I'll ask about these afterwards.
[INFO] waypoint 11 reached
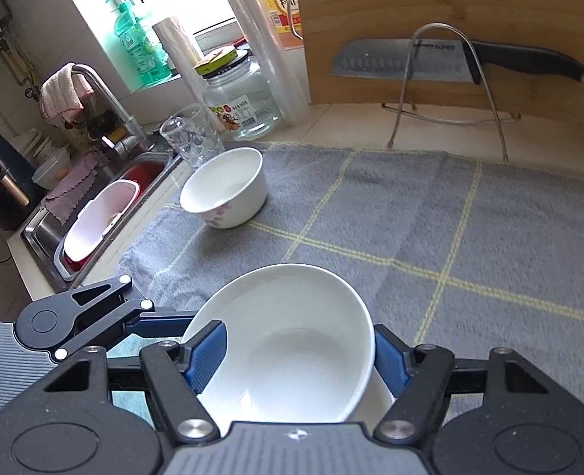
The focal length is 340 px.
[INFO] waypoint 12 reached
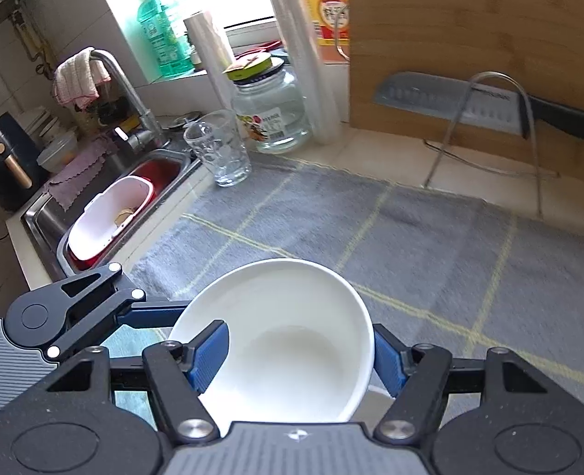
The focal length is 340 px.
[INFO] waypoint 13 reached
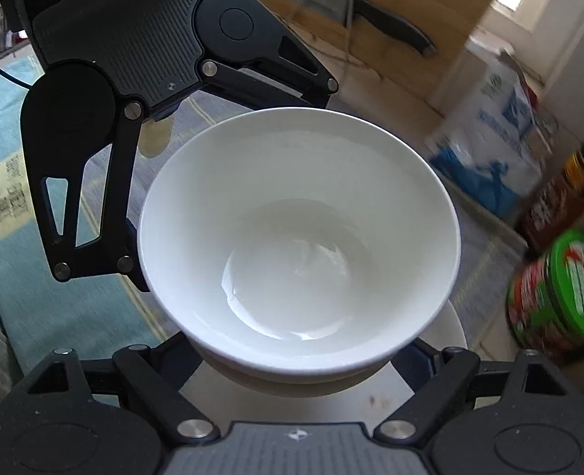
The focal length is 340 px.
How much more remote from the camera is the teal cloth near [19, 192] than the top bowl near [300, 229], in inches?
4.3 in
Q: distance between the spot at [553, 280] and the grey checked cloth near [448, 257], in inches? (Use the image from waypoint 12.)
4.5 in
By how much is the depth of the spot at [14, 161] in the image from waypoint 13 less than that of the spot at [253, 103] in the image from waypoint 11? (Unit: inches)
9.8 in
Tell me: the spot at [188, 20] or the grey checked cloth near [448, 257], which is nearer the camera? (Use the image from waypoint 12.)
the grey checked cloth near [448, 257]
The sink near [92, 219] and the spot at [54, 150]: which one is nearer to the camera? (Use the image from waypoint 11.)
the sink near [92, 219]
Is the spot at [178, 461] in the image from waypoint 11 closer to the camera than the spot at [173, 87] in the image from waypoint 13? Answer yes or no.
yes
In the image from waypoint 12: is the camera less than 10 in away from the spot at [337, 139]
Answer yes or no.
no
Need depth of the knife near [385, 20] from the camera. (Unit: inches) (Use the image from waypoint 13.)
12.7 in
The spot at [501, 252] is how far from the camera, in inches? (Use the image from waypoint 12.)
11.7 in
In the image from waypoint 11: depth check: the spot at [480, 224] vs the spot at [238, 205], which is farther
the spot at [238, 205]
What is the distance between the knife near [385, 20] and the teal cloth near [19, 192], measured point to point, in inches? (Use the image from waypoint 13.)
16.9 in
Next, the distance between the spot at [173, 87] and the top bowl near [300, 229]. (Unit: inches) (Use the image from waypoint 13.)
3.1 in
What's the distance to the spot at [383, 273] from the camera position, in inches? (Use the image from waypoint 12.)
12.9 in
